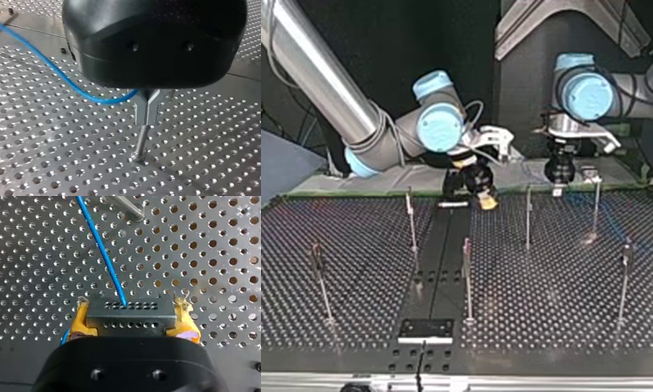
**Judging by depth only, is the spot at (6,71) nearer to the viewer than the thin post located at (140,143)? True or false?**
False.

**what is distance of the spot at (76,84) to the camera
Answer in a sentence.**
Along the camera's viewing axis, the spot at (76,84) is 0.375 metres out.

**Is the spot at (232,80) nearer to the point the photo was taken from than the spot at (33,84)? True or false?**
False.

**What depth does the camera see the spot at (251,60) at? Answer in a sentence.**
Seen from the camera, the spot at (251,60) lies at a depth of 0.503 metres.

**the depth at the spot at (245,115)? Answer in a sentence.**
The distance from the camera to the spot at (245,115) is 0.379 metres.

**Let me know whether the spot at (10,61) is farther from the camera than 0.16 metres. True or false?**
True.

